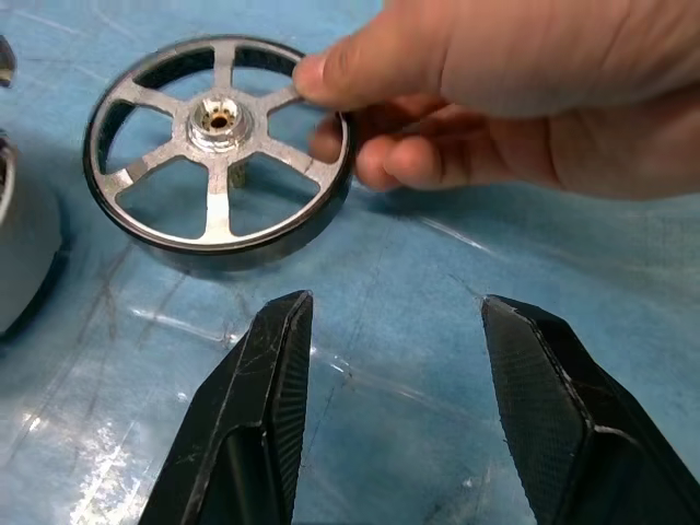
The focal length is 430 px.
Which one's nearer, the surface at (623, 241) or the surface at (323, 104)?

The surface at (323, 104) is the nearer one.

Any idea how far the surface at (131, 454) is from the spoked rotor at (219, 154)? Report lengths in centimeters.

About 9.1 cm apart.

Give me the depth of the spoked rotor at (219, 154). Report lengths in centimeters.

I'd say 13.3 cm.

Determine whether the surface at (594, 366) or the surface at (113, 353) is closer to the camera.

The surface at (594, 366).

I want to know how far the surface at (131, 454) is from the camera. Report lengths in centimeters.

It's 12.0 cm away.

From where this photo was taken, how far away is the surface at (222, 220)? Report lengths in centimeters.

12.7 cm or so.

